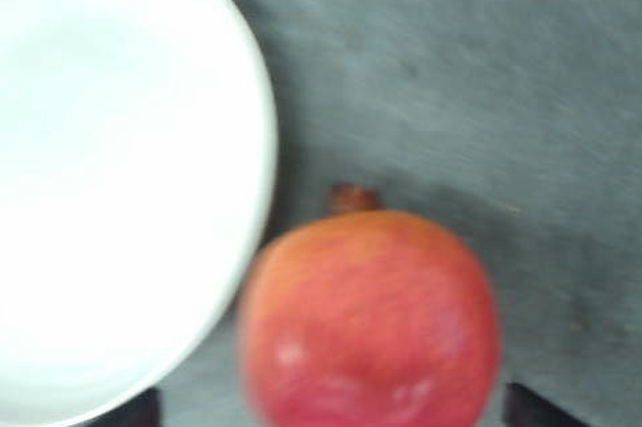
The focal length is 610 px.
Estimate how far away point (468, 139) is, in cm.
22.3
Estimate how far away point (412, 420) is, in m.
0.155
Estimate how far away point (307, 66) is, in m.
0.243
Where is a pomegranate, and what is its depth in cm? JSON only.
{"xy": [368, 327], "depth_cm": 15.3}
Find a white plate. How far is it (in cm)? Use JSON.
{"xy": [85, 129], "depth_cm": 26.3}
